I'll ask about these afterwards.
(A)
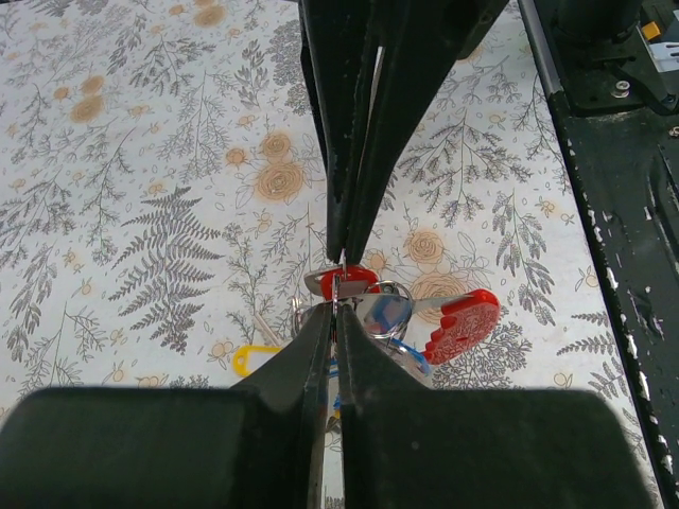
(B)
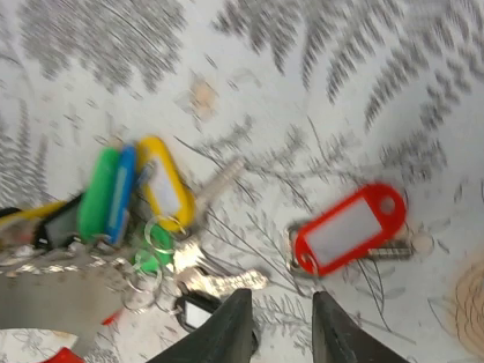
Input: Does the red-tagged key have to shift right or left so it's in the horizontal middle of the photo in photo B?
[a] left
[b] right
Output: [a]
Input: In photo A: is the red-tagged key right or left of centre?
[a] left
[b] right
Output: [b]
